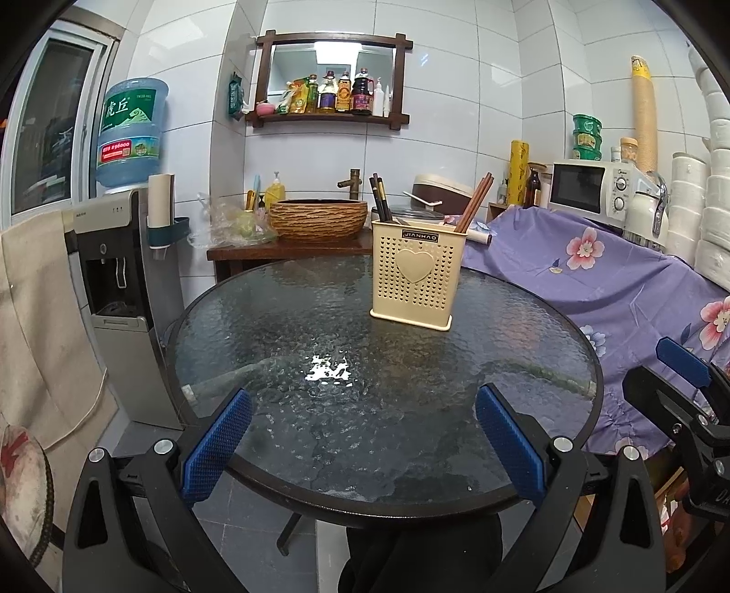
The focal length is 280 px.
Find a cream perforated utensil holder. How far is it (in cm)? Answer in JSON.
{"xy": [418, 274], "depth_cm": 41.0}
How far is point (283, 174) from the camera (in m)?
1.207
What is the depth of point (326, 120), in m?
1.106
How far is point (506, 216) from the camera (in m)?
1.150
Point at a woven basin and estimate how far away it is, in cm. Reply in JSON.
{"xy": [319, 221], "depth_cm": 91.5}
